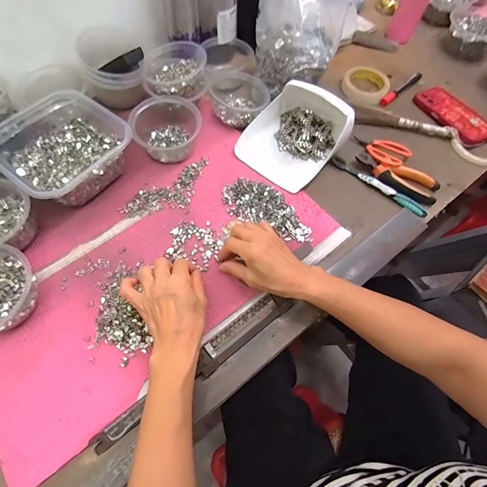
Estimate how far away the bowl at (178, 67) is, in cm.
52.9
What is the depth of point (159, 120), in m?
0.48
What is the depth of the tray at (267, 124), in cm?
52.2
